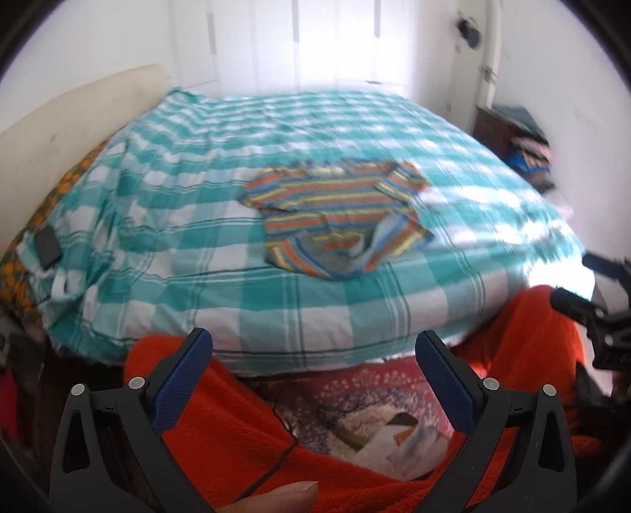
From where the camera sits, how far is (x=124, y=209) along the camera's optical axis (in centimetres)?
52.3

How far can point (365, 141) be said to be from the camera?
0.846 metres

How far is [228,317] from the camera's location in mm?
367

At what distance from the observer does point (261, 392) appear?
70.7 cm

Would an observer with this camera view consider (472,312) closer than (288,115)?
Yes

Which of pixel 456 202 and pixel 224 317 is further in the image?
pixel 456 202

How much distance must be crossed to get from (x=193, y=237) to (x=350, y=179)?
45.4cm

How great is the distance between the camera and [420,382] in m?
0.712

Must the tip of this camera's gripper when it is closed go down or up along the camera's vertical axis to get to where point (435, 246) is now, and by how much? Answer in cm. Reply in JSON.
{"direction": "up", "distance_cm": 6.4}

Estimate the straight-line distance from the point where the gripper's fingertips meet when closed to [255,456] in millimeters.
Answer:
170

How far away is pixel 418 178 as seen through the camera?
2.146 ft

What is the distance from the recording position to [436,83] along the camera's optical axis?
2.276m

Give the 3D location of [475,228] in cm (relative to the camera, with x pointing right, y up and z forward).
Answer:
(41.6, 8.2, 51.7)

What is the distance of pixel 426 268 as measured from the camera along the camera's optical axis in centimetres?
43.6

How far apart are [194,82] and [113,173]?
2037mm

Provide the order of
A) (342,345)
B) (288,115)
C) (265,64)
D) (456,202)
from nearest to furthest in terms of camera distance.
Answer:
(342,345) → (456,202) → (288,115) → (265,64)

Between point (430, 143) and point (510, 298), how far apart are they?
748mm

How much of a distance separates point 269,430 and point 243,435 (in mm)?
43

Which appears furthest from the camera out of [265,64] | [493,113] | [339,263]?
[265,64]

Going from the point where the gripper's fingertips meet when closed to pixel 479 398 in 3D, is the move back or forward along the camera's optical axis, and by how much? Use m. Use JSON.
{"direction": "back", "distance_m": 0.072}

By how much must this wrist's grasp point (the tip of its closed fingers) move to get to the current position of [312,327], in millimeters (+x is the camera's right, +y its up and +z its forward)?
(1, -68, 237)

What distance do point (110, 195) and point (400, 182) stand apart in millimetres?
837

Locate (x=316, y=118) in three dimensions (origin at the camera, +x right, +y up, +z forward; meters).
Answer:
(0.023, 0.709, 1.073)

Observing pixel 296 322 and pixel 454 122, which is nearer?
pixel 296 322

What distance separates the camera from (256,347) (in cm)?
35.4

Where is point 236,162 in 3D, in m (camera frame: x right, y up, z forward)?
(-0.259, 0.333, 0.755)

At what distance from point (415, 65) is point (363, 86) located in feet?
3.190
